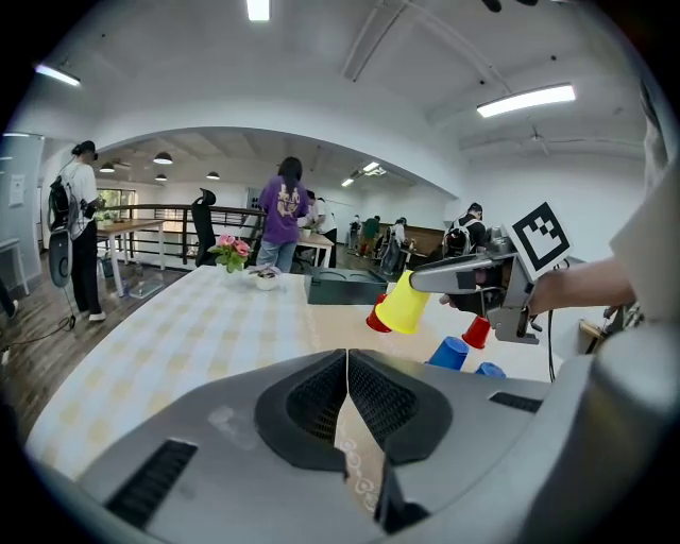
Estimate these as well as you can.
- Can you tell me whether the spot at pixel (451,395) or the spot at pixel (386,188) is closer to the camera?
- the spot at pixel (451,395)
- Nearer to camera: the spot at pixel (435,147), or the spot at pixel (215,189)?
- the spot at pixel (435,147)
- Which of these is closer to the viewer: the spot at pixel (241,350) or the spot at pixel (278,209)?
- the spot at pixel (241,350)
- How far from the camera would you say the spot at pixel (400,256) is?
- 12.3ft
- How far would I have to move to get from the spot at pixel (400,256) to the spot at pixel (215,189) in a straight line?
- 19.0ft
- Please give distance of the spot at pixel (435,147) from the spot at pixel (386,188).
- 9.0ft
